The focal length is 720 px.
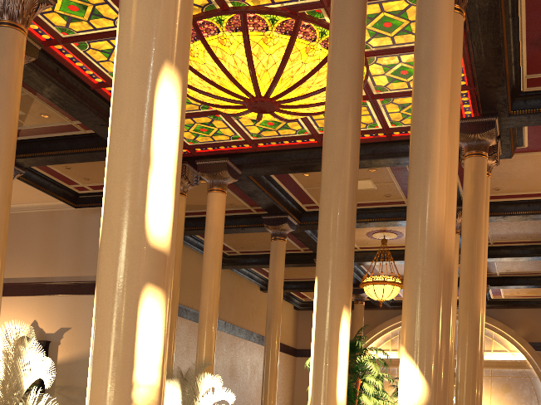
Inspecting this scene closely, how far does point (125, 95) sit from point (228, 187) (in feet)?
41.6

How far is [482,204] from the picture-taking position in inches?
440

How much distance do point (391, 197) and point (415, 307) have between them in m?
10.2

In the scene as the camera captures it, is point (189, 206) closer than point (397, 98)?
No

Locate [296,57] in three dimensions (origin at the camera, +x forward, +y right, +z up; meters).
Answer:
(10.01, 0.31, 1.82)

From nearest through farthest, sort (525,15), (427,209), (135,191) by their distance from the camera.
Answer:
1. (135,191)
2. (427,209)
3. (525,15)

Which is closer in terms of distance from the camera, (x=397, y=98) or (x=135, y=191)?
(x=135, y=191)

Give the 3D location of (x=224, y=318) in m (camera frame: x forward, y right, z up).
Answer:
(22.78, -1.43, -3.62)

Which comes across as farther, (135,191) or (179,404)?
(179,404)

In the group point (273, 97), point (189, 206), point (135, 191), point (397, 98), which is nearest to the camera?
point (135, 191)

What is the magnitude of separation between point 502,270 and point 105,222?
67.1ft

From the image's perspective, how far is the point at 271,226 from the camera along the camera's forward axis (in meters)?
16.9

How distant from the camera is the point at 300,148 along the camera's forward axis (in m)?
13.8

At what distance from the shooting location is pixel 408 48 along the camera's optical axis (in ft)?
33.7

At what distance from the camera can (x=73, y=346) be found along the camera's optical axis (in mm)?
17120

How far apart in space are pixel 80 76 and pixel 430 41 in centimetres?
639

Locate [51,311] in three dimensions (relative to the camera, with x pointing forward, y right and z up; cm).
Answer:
(1762, -528, -263)

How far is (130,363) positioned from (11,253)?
16440 mm

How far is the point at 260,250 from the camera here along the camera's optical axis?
2131 centimetres

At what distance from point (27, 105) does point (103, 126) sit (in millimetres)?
1339

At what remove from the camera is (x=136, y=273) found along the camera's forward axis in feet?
10.8

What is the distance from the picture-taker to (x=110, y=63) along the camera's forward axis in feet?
37.1

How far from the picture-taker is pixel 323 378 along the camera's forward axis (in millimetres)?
6271
